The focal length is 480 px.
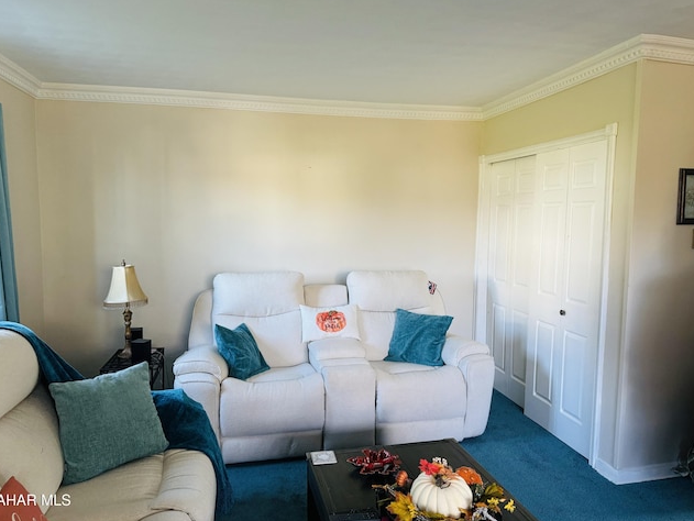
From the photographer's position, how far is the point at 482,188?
4275 millimetres

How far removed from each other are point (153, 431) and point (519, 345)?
2813 mm

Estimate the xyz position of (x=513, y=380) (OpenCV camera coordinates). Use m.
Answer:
(1.37, 1.00, 3.94)

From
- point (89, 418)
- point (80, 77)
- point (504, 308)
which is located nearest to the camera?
point (89, 418)

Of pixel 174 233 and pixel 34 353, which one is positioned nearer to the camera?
pixel 34 353

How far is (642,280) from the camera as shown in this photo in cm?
267

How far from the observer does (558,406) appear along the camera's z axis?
3.27 metres

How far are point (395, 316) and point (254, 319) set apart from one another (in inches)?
42.6

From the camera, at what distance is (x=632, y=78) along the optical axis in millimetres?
2631

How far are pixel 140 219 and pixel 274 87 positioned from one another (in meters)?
1.46

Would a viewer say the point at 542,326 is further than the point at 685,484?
Yes

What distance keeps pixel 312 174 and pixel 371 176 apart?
0.51 meters

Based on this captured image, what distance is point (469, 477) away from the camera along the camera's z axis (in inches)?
69.8

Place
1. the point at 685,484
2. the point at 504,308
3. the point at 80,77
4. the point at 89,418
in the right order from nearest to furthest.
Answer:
the point at 89,418
the point at 685,484
the point at 80,77
the point at 504,308

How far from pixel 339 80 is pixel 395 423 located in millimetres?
2358

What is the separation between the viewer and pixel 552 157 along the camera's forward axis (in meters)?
3.32

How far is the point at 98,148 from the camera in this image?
3609 mm

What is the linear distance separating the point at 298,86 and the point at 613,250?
237 centimetres

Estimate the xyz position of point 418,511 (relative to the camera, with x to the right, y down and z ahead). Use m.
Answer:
(0.24, 0.85, 1.61)

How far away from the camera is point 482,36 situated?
252cm

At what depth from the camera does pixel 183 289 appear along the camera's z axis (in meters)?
3.81

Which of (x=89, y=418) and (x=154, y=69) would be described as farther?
(x=154, y=69)

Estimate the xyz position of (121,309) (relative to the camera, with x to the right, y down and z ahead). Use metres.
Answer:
(-1.75, 0.38, 3.69)
